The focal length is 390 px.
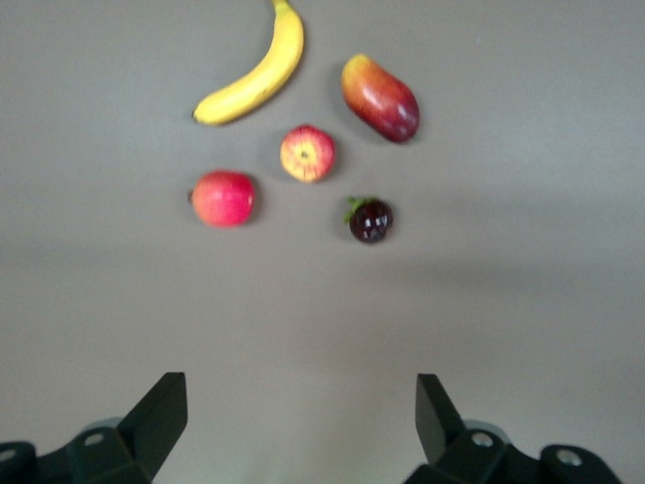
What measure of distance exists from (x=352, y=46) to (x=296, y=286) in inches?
13.27

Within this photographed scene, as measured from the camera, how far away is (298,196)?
0.551 meters

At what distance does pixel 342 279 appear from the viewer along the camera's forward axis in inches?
22.65

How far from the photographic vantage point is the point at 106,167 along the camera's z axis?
554mm

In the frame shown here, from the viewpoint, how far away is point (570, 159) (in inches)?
20.56

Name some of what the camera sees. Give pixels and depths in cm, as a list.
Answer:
- smooth red round fruit [222, 199]: 48.9 cm
- small dark fruit [370, 218]: 50.2 cm
- yellow banana [252, 81]: 48.6 cm
- oblong red-and-yellow fruit [379, 98]: 46.4 cm

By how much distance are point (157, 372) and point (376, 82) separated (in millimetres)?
544

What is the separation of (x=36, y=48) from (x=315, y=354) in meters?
0.578

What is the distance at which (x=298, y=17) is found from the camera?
48.6cm

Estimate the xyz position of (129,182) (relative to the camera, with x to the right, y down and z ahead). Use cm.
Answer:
(-28.1, -9.2, 55.7)

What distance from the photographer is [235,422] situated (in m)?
0.640

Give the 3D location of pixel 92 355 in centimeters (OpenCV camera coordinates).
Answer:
(-37.6, 17.6, 62.4)

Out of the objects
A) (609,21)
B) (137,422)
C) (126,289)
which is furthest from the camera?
(126,289)

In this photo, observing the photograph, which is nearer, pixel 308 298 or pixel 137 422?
pixel 137 422

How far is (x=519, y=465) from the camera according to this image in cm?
10.1

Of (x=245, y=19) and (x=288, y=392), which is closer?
(x=245, y=19)

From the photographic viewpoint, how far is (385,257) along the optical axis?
56.4 centimetres

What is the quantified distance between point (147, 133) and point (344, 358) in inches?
17.14
